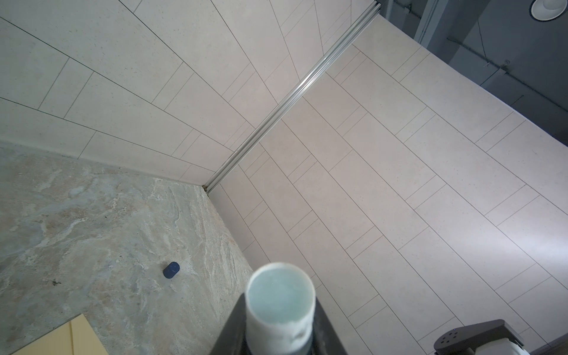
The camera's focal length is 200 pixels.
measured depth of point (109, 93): 0.444 m
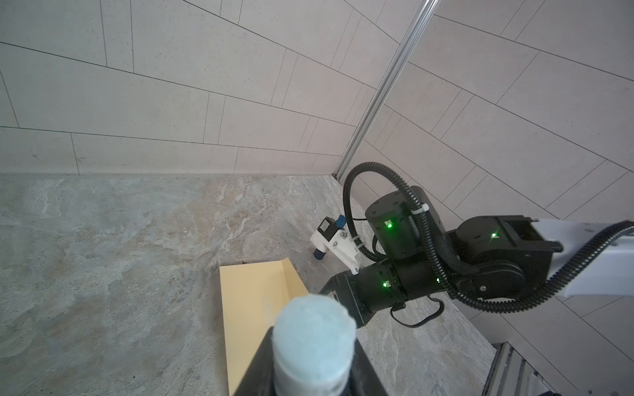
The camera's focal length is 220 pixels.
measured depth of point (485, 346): 0.559 m
